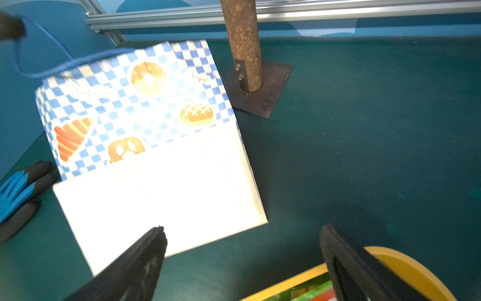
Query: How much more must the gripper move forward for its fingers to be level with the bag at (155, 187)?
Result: 11.2 cm.
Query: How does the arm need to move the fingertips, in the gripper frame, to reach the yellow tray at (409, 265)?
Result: Right 15.2 cm, down 7.2 cm and forward 2.9 cm.
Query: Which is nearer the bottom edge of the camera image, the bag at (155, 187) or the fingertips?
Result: The fingertips.
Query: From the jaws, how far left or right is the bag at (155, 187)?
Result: Left 11.3 cm.
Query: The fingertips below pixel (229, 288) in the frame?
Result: No.
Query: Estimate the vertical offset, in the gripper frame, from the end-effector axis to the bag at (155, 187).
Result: Down 6.1 cm.
